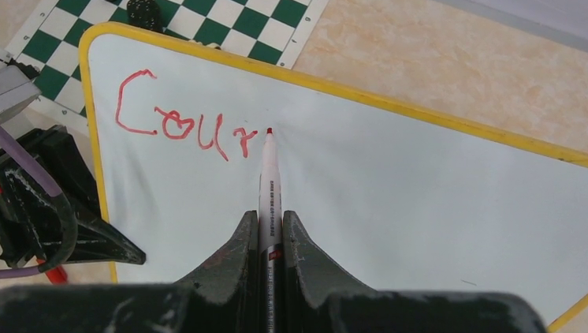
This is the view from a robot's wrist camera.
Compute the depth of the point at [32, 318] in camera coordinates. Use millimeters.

I'd estimate 30 mm.

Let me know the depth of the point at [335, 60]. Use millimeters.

It's 435 mm away.

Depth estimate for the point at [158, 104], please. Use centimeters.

It's 20.9 cm away.

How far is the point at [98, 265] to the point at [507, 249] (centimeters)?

They're about 38.5 cm apart.

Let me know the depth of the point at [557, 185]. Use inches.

The point at [557, 185] sits about 7.5 in away.

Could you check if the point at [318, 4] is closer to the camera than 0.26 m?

no

